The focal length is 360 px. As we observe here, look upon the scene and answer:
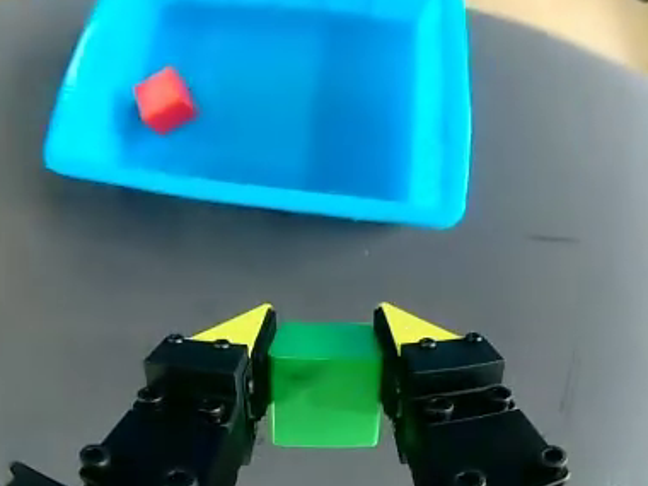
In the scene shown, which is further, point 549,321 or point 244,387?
point 549,321

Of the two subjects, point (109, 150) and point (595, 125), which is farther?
point (595, 125)

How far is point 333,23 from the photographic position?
0.756 feet

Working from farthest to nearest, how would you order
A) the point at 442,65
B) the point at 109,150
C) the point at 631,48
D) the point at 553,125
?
the point at 631,48, the point at 553,125, the point at 109,150, the point at 442,65

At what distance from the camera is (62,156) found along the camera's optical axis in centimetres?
15.9

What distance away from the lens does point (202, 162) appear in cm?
22.7

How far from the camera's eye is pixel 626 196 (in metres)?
0.231

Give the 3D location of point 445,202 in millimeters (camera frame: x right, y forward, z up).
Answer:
(56, 160, 18)

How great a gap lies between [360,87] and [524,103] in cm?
13.0

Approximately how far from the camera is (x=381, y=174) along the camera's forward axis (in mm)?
227

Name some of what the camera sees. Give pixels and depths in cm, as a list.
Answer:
- red cube (164, 98): 19.6 cm
- box (256, 191): 15.7 cm
- green cube (324, 381): 9.6 cm

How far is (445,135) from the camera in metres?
0.167

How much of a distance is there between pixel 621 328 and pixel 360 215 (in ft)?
0.867

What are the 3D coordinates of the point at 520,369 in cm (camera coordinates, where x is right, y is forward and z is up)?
(14.1, 22.6, -9.9)

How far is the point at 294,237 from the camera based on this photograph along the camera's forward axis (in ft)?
0.752

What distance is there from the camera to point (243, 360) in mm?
81

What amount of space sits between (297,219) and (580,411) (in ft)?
0.932

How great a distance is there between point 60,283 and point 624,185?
470 mm
